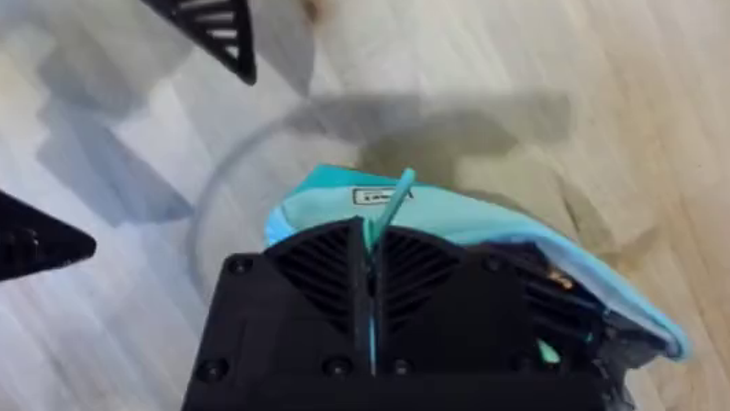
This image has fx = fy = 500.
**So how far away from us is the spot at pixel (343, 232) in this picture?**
16.7 centimeters.

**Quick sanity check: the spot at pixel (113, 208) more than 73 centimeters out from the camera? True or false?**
False.

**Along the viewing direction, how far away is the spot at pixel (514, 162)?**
31.1 centimeters.

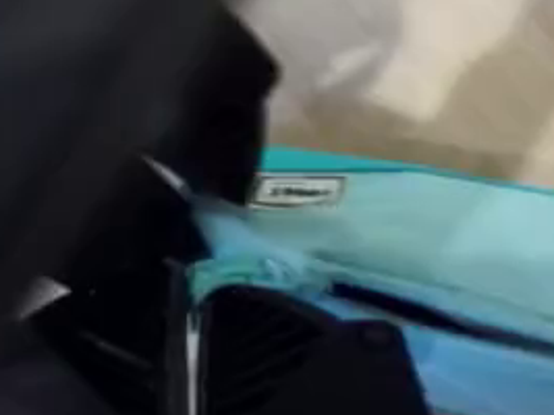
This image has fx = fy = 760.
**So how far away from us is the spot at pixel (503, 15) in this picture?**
31.4 centimeters.

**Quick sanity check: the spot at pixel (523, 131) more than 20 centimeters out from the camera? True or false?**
True.

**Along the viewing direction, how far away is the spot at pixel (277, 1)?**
32.9 centimeters.

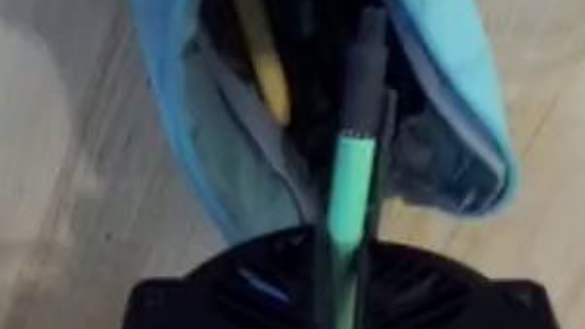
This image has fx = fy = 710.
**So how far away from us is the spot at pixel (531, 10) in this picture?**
31.9 centimeters.

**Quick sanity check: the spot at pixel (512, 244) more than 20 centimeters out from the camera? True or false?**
True.

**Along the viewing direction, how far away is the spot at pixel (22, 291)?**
31.3 centimeters.

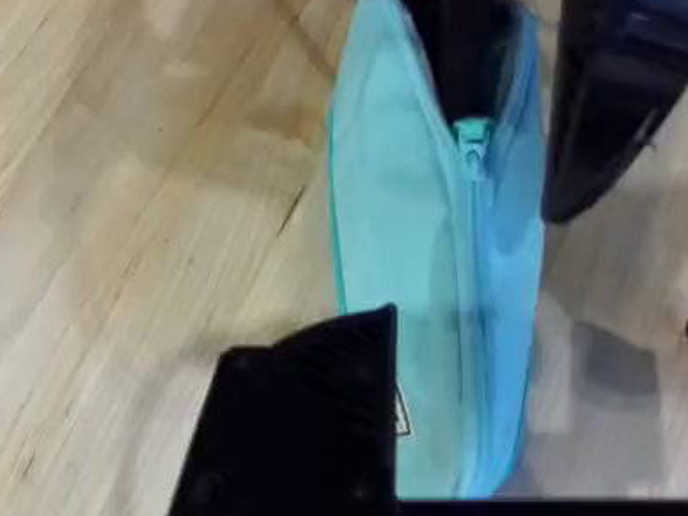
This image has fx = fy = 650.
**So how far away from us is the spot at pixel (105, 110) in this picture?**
35.9 centimeters.

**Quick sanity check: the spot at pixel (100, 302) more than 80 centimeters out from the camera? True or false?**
False.

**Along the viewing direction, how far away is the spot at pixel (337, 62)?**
36.1 centimeters.

